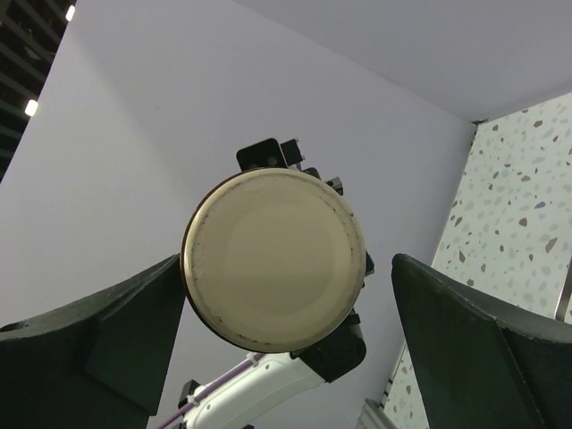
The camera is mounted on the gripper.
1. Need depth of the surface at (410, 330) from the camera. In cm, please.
12.5 cm from the camera.
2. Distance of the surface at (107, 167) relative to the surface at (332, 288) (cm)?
My estimate is 73.0 cm.
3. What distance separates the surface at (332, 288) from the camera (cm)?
Approximately 11.8 cm.
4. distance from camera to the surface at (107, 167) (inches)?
28.3 in from the camera.
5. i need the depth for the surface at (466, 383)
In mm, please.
It's about 84 mm away.
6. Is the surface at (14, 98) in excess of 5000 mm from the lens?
no
